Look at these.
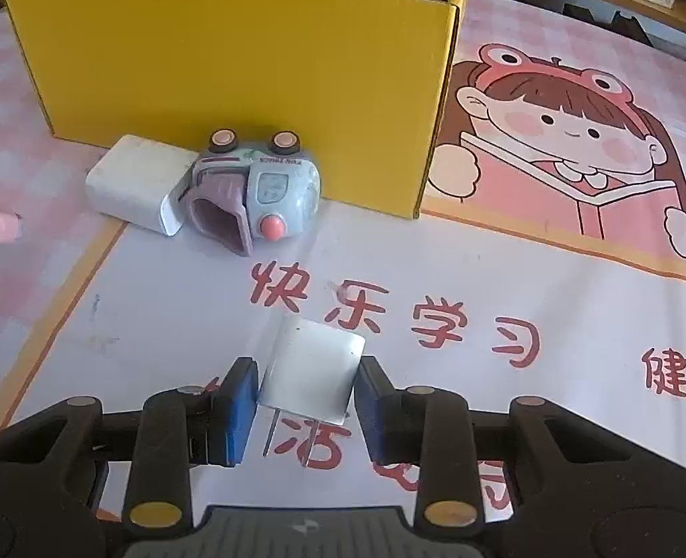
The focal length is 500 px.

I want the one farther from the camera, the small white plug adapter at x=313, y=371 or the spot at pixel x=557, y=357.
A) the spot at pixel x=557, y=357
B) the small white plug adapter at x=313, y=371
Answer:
A)
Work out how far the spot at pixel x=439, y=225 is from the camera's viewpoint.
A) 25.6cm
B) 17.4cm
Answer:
A)
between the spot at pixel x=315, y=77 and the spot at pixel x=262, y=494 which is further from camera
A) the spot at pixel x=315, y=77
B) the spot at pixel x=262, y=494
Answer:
A)
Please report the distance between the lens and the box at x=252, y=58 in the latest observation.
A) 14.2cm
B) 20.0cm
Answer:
B)
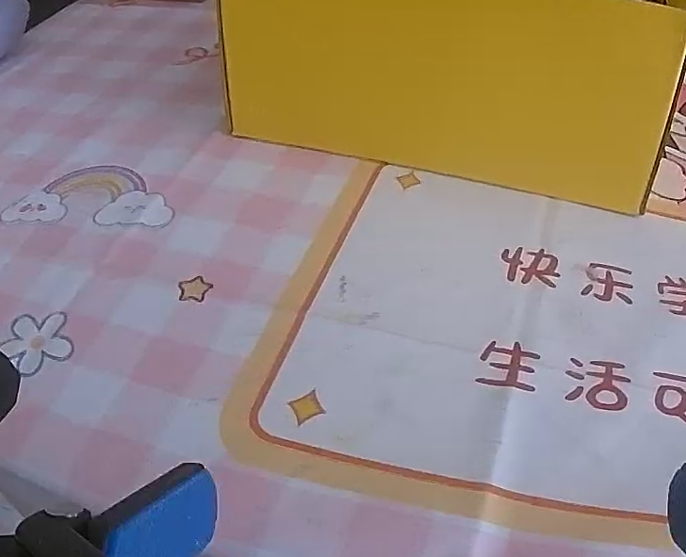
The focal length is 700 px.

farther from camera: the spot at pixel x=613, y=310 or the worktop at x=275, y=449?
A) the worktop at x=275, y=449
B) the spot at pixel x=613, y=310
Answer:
B)
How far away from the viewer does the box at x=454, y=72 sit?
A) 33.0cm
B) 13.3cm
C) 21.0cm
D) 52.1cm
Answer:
A)
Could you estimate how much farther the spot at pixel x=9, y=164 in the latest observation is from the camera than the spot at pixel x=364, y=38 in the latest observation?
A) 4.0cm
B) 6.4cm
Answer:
B)
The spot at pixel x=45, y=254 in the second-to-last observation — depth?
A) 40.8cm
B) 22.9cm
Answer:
B)
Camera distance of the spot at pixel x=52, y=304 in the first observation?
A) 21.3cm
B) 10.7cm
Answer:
A)
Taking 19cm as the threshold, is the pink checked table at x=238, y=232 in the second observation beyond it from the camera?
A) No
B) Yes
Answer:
B)
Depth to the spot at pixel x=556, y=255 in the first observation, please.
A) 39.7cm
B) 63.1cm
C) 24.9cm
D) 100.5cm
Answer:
C)
